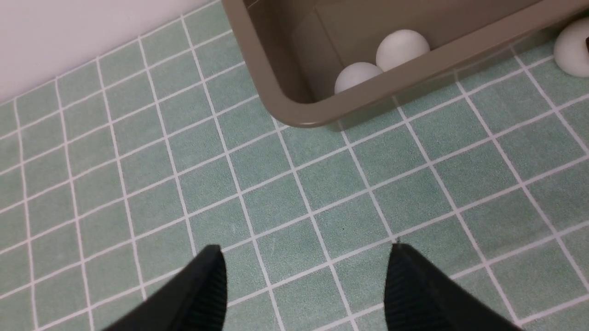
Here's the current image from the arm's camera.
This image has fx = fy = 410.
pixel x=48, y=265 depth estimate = 13.7 inches
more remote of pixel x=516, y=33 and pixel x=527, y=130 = pixel x=527, y=130
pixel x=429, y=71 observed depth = 9.1 inches
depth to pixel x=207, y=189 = 13.3 inches
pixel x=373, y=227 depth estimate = 11.7 inches
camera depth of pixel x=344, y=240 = 11.8 inches
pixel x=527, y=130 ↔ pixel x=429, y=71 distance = 4.5 inches
